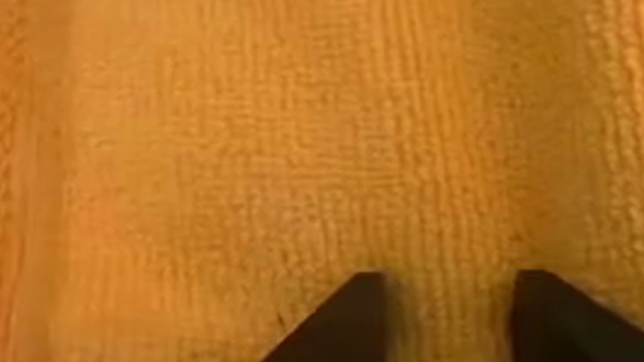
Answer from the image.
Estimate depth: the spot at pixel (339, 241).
It's 4.4 in away.

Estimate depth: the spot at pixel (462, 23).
It's 4.5 in away.

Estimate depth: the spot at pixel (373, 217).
It's 4.4 in away.

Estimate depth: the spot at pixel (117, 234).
It's 4.7 in away.

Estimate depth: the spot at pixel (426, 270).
It's 4.2 in away.

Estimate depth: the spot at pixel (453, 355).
It's 4.2 in away.

